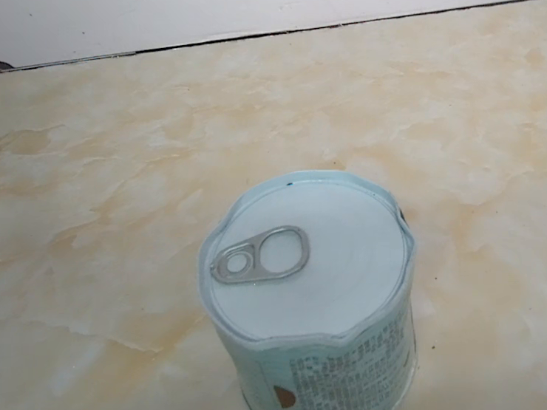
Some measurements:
Prompt: The pale blue can near (313, 278) — depth?
Response: 16.6 cm

Prompt: Point (12, 218) — depth?
Response: 31.9 cm

Prompt: Point (440, 221) — depth?
Response: 24.8 cm

Prompt: Point (168, 109) — depth?
Response: 37.0 cm

Prompt: Point (87, 24) — depth?
Response: 47.7 cm

Prompt: Point (103, 385) — depth?
Response: 23.0 cm

